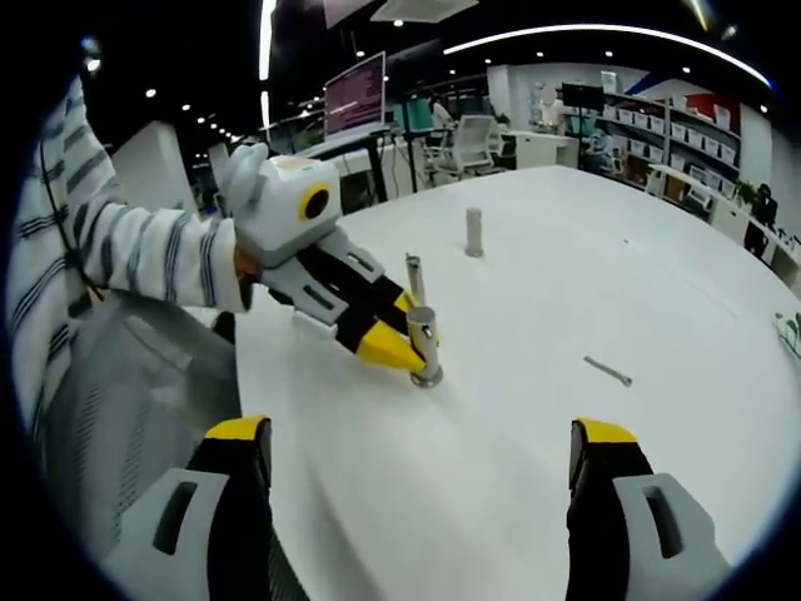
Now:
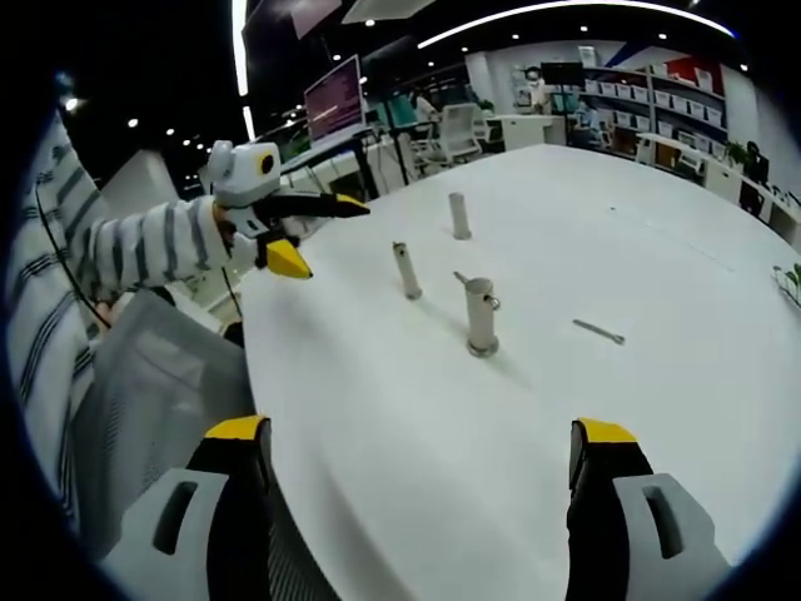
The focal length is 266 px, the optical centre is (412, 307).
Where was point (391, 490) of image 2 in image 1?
[385, 517]
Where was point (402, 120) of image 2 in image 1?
[418, 125]
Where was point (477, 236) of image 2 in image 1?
[489, 254]
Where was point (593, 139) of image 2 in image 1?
[605, 165]
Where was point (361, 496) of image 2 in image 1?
[352, 521]
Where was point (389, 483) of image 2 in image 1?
[384, 511]
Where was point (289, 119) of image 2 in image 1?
[305, 110]
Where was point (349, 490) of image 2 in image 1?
[341, 513]
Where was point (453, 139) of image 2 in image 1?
[466, 150]
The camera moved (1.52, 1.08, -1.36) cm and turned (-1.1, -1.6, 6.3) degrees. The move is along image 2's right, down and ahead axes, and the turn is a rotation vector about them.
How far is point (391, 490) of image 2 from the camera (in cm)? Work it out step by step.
In image 1: (385, 517)
Lens distortion: too large to triangulate
Estimated depth ≈ 14.5 cm
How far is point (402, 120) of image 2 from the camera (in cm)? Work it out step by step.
In image 1: (418, 125)
Lens distortion: too large to triangulate
Estimated depth ≈ 156.5 cm
